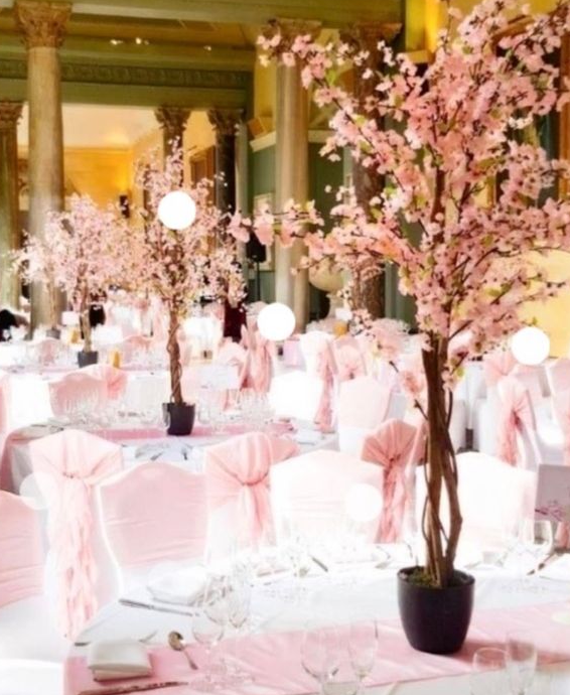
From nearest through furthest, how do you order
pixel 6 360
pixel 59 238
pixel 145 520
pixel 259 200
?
1. pixel 145 520
2. pixel 259 200
3. pixel 59 238
4. pixel 6 360

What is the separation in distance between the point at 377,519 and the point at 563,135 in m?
1.78

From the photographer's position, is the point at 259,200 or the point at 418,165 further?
the point at 259,200

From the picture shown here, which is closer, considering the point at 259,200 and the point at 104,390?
the point at 259,200

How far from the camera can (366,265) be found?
2632 millimetres

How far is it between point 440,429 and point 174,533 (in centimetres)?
154

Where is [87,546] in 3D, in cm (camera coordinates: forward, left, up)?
(404, 76, -76)

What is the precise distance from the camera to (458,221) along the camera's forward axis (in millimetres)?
2019

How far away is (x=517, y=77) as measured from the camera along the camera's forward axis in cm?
200

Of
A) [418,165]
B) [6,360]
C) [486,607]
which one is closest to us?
[418,165]

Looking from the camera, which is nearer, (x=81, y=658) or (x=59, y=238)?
(x=81, y=658)

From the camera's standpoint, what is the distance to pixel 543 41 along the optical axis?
88.5 inches

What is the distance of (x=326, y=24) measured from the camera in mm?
3695

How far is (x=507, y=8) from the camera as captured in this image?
2.06 m

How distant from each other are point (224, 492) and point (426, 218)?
7.07 feet

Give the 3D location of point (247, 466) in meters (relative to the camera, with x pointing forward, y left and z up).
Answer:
(4.02, 0.14, -0.45)

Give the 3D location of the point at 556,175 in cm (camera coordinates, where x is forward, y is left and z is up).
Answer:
(209, -54, 34)

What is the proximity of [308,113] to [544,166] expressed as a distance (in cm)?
202

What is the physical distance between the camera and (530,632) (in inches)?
93.6

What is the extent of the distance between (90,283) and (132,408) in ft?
2.49

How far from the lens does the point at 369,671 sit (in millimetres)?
1979

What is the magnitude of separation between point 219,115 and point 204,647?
3002mm

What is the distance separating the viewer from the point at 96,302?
532 cm
